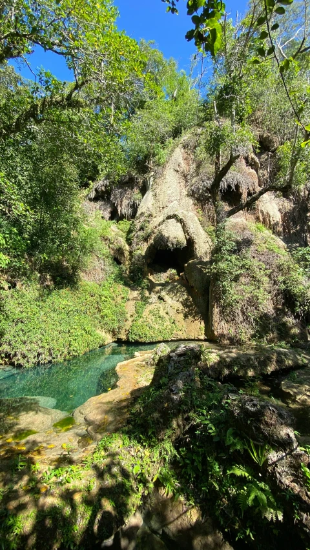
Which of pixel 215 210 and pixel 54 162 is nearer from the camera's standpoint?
pixel 54 162

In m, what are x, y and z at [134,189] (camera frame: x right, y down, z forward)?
(-1.49, -6.04, 17.69)

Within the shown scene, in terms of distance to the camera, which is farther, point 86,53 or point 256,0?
point 256,0

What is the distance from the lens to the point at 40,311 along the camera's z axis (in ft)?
29.2

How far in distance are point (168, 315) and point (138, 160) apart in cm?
1190

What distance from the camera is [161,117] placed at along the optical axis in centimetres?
1666

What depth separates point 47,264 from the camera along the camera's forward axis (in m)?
10.6

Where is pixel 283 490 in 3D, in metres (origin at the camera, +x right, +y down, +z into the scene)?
(1.25, 2.10, 2.43)

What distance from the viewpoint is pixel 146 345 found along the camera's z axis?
10.4 metres

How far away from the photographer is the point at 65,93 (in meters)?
7.69

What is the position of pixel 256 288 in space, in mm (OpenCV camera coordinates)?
(3917, 522, 9617)

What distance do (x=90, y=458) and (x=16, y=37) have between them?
7.98m

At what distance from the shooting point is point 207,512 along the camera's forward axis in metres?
2.71

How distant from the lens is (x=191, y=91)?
19.7 metres

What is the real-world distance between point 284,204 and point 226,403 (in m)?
14.7

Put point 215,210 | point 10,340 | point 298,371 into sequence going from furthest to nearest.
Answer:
point 215,210, point 10,340, point 298,371

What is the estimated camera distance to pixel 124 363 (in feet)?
25.2

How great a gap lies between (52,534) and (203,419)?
1939 mm

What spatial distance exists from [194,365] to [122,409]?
1.56 meters

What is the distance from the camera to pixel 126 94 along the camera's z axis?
26.1ft

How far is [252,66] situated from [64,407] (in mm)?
13827

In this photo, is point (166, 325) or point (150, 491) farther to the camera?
point (166, 325)

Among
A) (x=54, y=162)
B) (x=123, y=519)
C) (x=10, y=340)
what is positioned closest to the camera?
(x=123, y=519)
